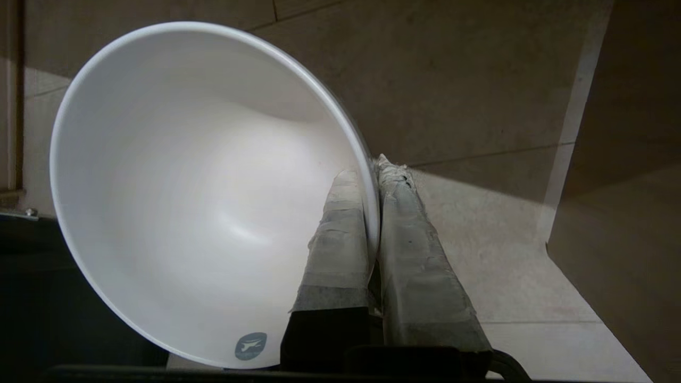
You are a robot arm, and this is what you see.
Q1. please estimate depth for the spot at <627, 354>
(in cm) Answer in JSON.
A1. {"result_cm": 62}

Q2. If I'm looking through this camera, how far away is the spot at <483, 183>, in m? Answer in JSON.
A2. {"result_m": 0.64}

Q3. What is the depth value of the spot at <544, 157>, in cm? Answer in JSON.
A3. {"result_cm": 61}

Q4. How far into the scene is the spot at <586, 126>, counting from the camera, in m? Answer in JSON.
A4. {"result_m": 0.52}

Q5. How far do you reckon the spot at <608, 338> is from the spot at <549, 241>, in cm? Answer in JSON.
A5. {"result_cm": 23}

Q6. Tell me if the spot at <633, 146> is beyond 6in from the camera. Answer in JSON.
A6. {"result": true}

